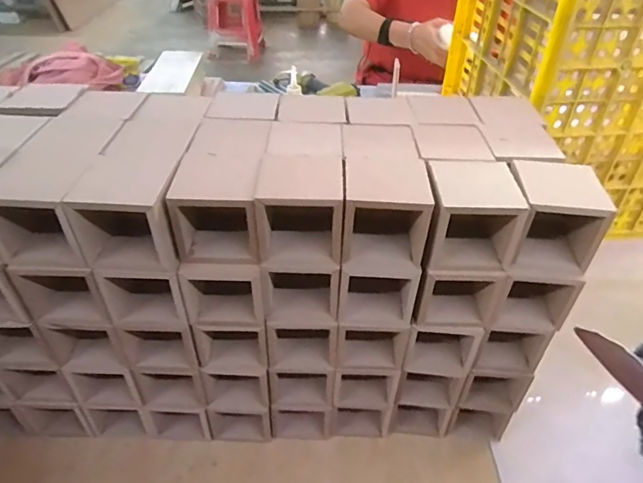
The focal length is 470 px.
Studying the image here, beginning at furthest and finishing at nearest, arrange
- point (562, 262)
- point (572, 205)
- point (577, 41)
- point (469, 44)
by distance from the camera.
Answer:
point (469, 44)
point (577, 41)
point (562, 262)
point (572, 205)

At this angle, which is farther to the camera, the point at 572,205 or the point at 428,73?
the point at 428,73

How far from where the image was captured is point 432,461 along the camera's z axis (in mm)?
482

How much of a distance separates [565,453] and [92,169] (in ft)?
1.703

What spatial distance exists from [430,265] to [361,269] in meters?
0.053

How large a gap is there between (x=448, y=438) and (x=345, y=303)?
0.229m

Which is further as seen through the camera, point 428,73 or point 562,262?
point 428,73

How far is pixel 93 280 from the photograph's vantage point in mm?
358

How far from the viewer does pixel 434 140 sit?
15.58 inches

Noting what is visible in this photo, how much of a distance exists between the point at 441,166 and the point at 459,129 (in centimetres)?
7.3

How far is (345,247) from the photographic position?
351 mm

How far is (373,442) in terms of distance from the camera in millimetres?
501

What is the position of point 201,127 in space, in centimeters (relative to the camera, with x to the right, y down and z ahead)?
(-10.1, -9.6, 40.2)

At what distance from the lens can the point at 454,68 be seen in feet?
2.727

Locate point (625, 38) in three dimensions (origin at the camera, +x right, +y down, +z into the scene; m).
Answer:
(0.367, -0.245, 0.554)

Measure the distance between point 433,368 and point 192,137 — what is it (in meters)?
0.297

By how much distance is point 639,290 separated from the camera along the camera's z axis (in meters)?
0.692

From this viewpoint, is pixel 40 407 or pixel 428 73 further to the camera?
pixel 428 73

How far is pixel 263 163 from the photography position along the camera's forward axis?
36.0 centimetres

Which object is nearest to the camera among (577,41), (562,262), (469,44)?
(562,262)

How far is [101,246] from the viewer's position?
1.183 ft

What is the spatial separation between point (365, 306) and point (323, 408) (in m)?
0.134

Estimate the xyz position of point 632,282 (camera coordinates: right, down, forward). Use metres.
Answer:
(0.477, 0.063, 0.702)
